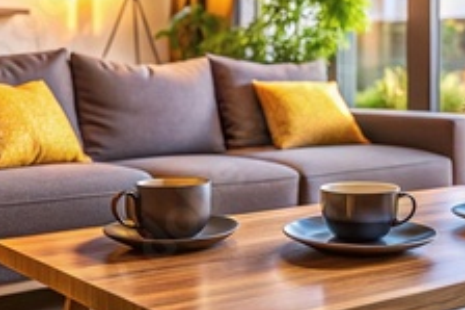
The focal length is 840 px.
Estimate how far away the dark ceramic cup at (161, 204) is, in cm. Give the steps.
Opposite edges: (110, 208), (212, 208)
Real span ≈ 18.2 cm
Span in pixels = 212 - 110 = 102 px
Depth = focal length × real span / span in pixels = 840 × 18.2 / 102 = 149.9 cm
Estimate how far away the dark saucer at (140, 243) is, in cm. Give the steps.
Opposite edges: (103, 234), (238, 224)
Real span ≈ 24.3 cm
Span in pixels = √((238 - 103)² + (234 - 224)²) = 135 px
Depth = focal length × real span / span in pixels = 840 × 24.3 / 135 = 151.2 cm
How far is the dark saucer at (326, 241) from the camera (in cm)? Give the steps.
Opposite edges: (283, 229), (433, 238)
Real span ≈ 27.1 cm
Span in pixels = √((433 - 283)² + (238 - 229)²) = 150 px
Depth = focal length × real span / span in pixels = 840 × 27.1 / 150 = 151.8 cm
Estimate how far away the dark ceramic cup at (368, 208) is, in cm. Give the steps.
Opposite edges: (320, 207), (417, 207)
Real span ≈ 16.8 cm
Span in pixels = 417 - 320 = 97 px
Depth = focal length × real span / span in pixels = 840 × 16.8 / 97 = 145.5 cm
